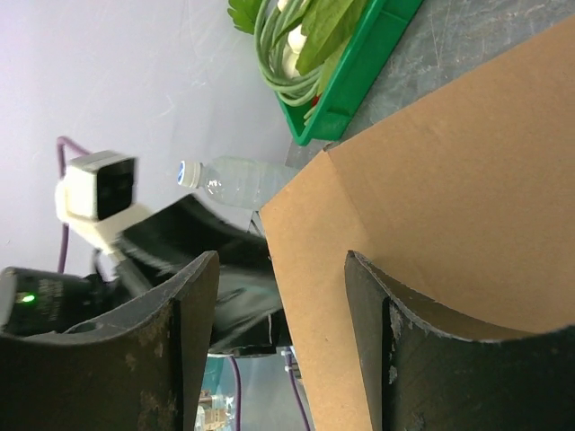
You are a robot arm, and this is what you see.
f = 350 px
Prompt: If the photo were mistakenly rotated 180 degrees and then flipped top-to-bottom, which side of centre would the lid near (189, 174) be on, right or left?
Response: Right.

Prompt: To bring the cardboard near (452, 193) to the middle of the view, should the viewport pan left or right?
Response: Right.

